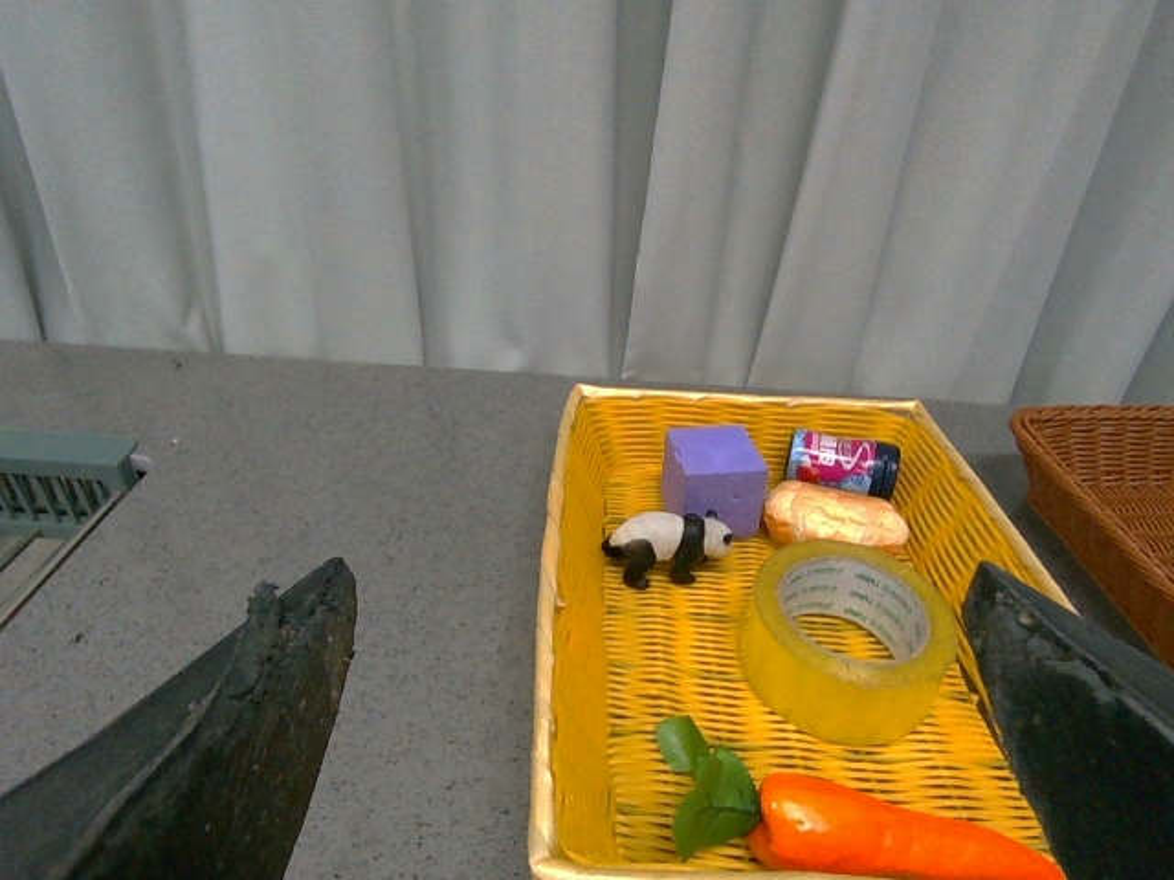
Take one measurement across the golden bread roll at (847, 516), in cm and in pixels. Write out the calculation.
Physical size: about 9.2 cm
Endpoints: (764, 510), (902, 521)
Apparent size = sqrt((902 - 764)^2 + (521 - 510)^2) = 138 px
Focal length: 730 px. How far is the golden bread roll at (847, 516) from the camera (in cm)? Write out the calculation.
Distance = focal length * physical size / apparent size = 730 * 9.2 / 138 = 48.7 cm
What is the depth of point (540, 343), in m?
0.719
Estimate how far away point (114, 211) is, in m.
0.663
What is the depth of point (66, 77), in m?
0.601
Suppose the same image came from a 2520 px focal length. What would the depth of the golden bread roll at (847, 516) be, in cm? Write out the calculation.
Distance = focal length * physical size / apparent size = 2520 * 9.2 / 138 = 168.0 cm
